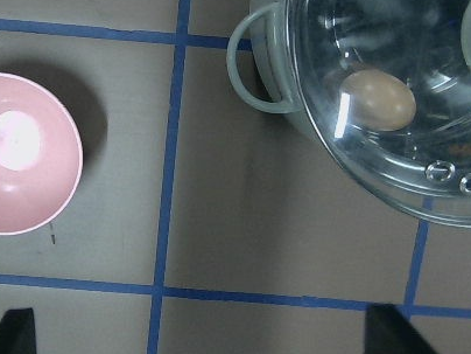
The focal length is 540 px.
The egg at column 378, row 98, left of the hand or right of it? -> Right.
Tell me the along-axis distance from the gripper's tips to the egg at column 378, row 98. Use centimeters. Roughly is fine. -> 25 centimeters.
